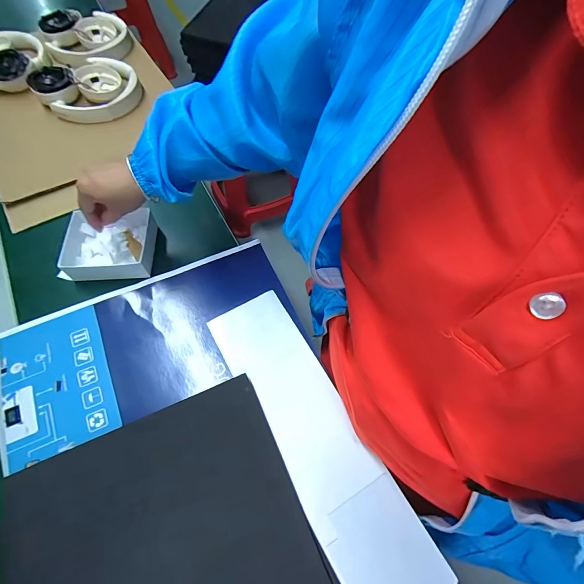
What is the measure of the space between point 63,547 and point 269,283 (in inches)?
13.45

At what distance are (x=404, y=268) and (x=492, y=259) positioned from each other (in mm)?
44

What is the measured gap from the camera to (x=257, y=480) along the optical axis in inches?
13.70

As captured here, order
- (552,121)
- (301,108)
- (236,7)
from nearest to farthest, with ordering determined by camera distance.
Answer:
(552,121) → (301,108) → (236,7)

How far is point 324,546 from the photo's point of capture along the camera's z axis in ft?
1.082

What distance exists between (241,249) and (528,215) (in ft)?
1.295

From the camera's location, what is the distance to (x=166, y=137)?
33.9 cm

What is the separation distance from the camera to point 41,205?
50.5 cm

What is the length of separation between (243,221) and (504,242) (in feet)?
3.980

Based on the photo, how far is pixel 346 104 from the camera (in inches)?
7.13

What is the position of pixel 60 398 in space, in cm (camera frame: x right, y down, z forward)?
(-26.4, 12.1, 38.6)

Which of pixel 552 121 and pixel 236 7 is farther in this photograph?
pixel 236 7

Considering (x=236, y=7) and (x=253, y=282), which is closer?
(x=253, y=282)

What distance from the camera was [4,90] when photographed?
0.599m

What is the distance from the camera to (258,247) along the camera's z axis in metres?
0.498

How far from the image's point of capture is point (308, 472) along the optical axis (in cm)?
36.6

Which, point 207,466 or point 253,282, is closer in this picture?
point 207,466

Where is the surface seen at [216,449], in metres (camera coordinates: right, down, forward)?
(-0.080, 0.166, 0.355)

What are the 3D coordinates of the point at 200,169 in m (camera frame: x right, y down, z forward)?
(-0.098, -0.132, 0.366)

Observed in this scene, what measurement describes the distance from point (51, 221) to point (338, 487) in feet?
1.729

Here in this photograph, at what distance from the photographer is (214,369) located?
410mm

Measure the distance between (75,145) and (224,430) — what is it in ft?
2.064

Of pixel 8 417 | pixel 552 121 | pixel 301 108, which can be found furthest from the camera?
pixel 8 417
